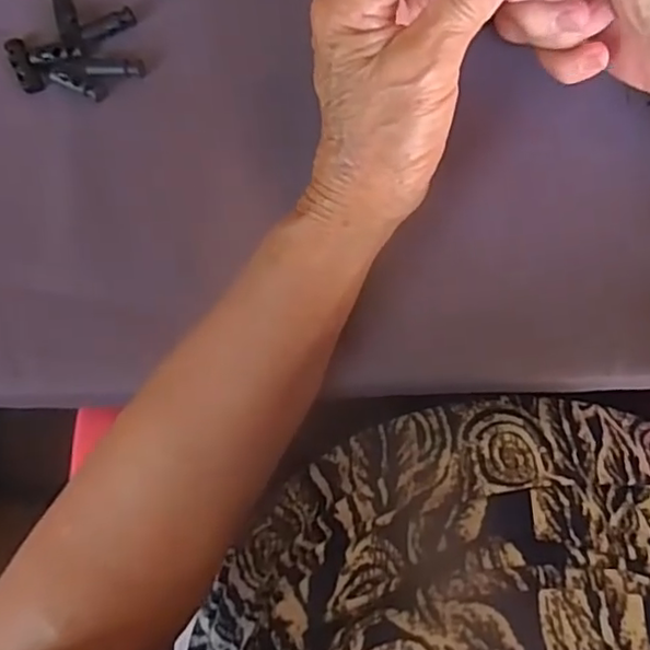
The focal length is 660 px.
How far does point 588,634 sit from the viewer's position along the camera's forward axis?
0.786 feet

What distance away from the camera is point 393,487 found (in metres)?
0.325

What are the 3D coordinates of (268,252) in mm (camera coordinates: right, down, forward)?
(-21, -29, 265)

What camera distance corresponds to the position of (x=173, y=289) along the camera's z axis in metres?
0.338

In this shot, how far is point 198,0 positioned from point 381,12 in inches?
4.89

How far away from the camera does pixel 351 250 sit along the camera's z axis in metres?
0.263

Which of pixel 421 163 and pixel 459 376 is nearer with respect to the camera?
pixel 421 163

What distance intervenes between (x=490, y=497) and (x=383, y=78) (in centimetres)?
18.6

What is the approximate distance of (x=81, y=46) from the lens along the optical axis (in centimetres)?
32.1

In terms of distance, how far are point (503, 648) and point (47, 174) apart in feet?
0.931

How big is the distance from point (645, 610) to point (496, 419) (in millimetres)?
111

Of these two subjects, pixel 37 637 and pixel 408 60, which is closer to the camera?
pixel 408 60

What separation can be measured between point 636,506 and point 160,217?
0.262 meters

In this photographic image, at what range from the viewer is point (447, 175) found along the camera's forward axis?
301 millimetres

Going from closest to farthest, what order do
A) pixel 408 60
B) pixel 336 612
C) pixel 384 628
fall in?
pixel 408 60
pixel 384 628
pixel 336 612

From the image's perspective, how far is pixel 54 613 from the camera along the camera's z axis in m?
0.273

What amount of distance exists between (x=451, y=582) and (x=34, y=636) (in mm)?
157

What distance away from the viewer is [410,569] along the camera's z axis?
293mm

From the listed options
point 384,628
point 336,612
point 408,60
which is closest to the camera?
point 408,60

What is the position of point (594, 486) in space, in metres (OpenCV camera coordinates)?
(0.124, 0.074, 0.298)

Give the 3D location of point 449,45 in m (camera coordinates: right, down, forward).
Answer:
(0.045, -0.101, 0.227)

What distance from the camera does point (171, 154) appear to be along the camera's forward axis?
1.076ft
